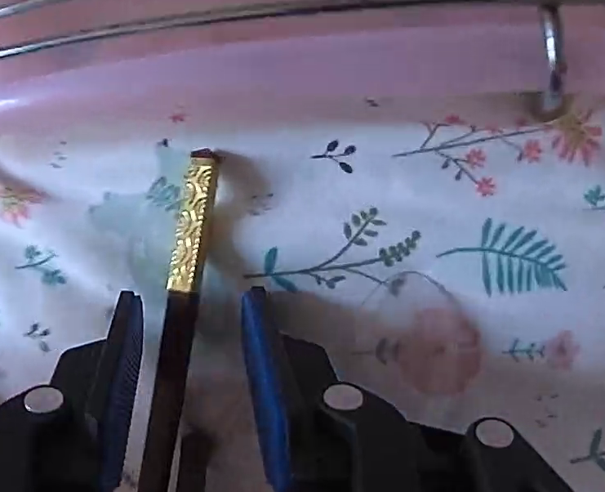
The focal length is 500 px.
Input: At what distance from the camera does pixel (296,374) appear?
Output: 94 millimetres
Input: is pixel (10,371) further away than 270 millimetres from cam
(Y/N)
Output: N
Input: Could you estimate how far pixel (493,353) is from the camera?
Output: 116 millimetres
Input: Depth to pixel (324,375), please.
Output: 95 millimetres
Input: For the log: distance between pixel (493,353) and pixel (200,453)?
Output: 79 millimetres
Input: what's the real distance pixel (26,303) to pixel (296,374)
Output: 95 millimetres
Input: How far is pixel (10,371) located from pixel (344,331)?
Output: 105 millimetres
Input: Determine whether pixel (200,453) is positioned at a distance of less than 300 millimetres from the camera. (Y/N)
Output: Y
